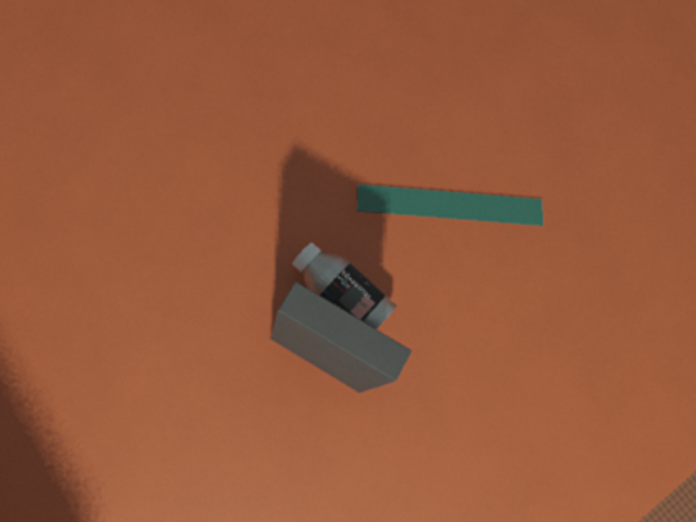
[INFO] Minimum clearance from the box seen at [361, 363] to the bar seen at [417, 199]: 14.1 centimeters
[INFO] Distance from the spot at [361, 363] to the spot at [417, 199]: 27.0 centimeters
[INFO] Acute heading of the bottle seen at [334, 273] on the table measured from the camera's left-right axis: 42 deg
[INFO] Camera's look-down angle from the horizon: 74 deg
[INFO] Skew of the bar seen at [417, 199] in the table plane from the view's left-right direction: 2 deg
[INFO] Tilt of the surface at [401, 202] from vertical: 90 deg
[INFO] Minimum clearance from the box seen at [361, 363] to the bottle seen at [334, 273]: 1.3 centimeters
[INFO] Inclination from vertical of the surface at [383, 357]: 90 deg
